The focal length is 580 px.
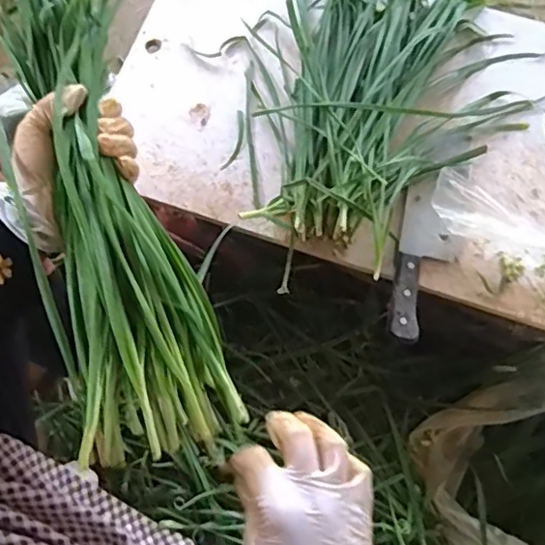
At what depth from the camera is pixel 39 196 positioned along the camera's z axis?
438 millimetres

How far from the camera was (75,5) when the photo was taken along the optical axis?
45.4 centimetres

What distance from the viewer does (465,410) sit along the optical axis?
72.1cm

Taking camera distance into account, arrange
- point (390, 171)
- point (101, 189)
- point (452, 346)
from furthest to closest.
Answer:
point (452, 346)
point (390, 171)
point (101, 189)

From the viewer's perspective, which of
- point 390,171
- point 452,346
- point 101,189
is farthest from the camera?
point 452,346

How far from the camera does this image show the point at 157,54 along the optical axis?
0.725 m

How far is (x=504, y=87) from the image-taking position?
0.745m

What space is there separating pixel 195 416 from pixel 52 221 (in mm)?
186

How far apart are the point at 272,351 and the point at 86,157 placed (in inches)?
15.35

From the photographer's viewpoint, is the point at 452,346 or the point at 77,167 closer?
the point at 77,167

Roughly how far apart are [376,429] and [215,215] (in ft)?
1.033

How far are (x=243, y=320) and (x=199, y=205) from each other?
178 mm

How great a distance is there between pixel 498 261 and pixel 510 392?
16.4cm

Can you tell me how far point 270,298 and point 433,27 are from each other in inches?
15.43

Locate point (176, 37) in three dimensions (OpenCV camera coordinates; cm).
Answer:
(-12.6, -30.4, 73.2)

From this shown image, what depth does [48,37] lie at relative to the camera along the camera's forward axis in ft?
1.514

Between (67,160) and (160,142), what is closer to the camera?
(67,160)

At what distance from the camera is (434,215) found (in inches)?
26.45

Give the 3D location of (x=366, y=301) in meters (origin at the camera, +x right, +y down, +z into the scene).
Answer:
(0.116, 0.035, 0.761)

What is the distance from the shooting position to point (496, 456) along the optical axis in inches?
29.77

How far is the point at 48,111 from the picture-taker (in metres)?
0.435

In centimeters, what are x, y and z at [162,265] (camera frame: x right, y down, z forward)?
(-8.2, -0.6, 41.9)

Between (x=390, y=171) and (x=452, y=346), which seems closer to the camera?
(x=390, y=171)
